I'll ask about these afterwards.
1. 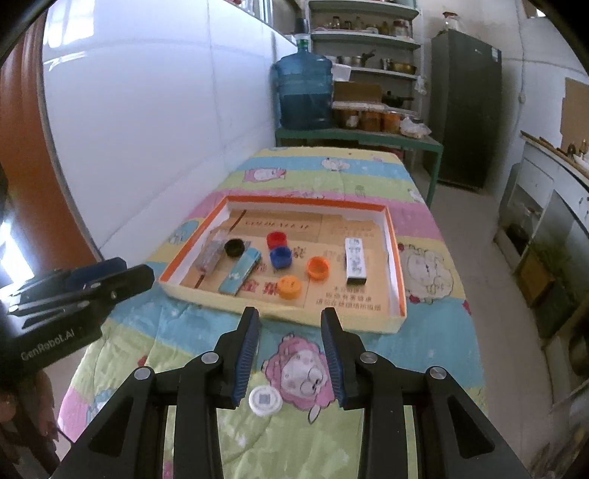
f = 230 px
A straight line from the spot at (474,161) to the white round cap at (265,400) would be 234.1 cm long.
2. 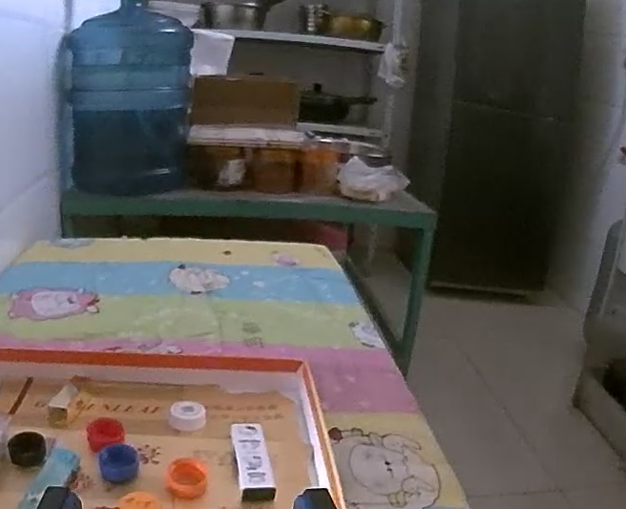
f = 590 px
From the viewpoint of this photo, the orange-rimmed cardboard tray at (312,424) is 47.1 cm away.
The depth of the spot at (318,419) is 45.7 cm.
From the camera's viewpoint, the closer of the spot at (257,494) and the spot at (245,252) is the spot at (257,494).
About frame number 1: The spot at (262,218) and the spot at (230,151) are 32.9 cm apart.
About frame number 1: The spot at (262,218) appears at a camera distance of 41.4 cm.
